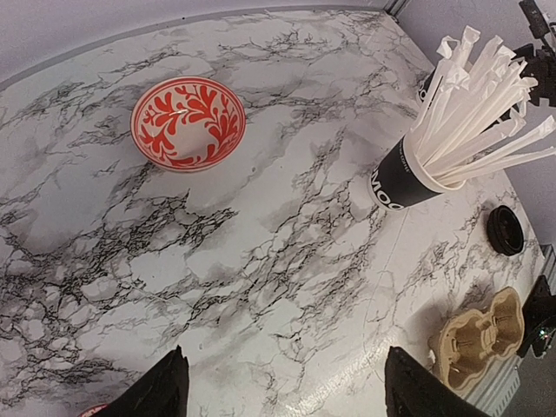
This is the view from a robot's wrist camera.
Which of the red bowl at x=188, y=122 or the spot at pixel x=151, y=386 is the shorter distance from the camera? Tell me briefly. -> Going with the spot at pixel x=151, y=386.
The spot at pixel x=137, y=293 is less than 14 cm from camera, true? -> No
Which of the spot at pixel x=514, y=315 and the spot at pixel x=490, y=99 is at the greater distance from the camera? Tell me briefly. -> The spot at pixel x=514, y=315 is further away.
